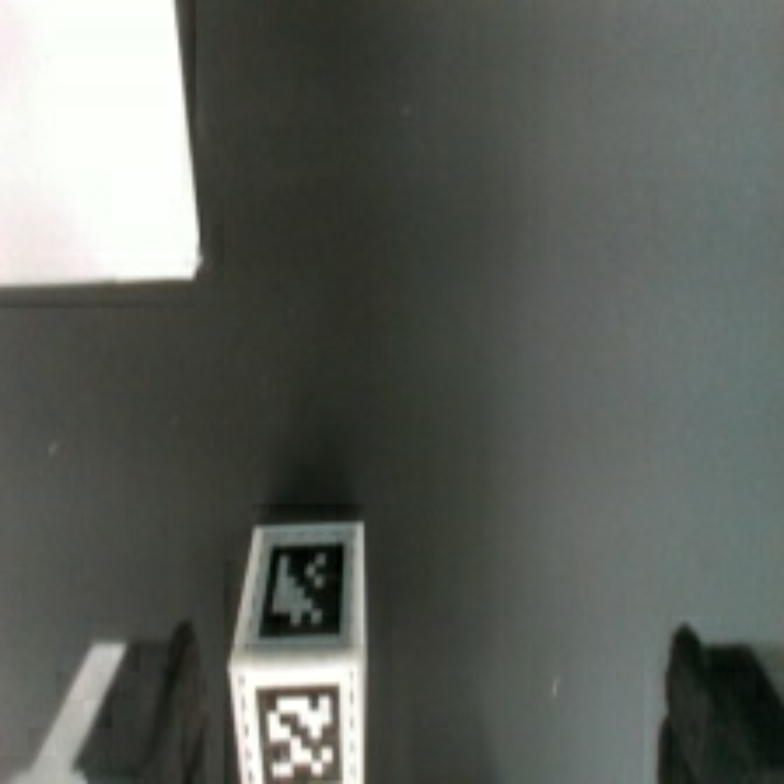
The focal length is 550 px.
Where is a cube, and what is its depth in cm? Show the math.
Position in the image: (299, 663)
Endpoints: (232, 652), (365, 652)
Apparent size = 365 − 232 = 133 px
True size ≈ 3.2 cm
Distance from the camera = focal length × true size / apparent size = 550 × 3.2 / 133 = 13.2 cm
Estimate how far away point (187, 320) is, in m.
0.139
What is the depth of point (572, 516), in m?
0.159
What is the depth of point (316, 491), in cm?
15.4
